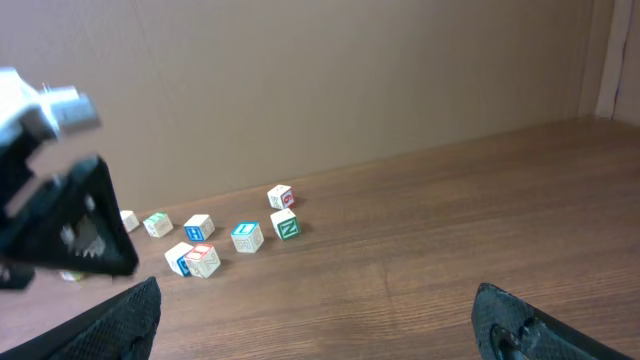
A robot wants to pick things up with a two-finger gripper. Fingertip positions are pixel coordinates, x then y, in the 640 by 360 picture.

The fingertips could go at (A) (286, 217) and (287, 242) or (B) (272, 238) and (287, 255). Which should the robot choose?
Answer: A

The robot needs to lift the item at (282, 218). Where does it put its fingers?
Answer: [[270, 232], [304, 222]]

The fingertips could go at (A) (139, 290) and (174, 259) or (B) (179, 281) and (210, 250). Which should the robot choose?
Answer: B

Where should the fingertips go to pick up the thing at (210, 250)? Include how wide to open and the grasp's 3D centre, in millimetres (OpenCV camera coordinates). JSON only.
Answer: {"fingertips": [[170, 285], [221, 247]], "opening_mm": 81, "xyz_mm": [-159, 115, 432]}

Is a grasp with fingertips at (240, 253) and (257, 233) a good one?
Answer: Yes

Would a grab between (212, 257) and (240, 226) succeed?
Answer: No

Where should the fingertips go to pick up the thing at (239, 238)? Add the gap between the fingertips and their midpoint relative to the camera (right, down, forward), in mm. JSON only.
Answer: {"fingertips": [[234, 260], [262, 227]], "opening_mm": 73, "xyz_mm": [-95, 89, 453]}

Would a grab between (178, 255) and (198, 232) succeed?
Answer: No

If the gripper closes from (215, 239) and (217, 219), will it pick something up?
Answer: No

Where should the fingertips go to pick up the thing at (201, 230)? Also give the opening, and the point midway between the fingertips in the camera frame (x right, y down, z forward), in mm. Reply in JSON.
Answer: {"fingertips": [[181, 241], [219, 224]], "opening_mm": 61, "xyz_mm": [-182, 84, 510]}

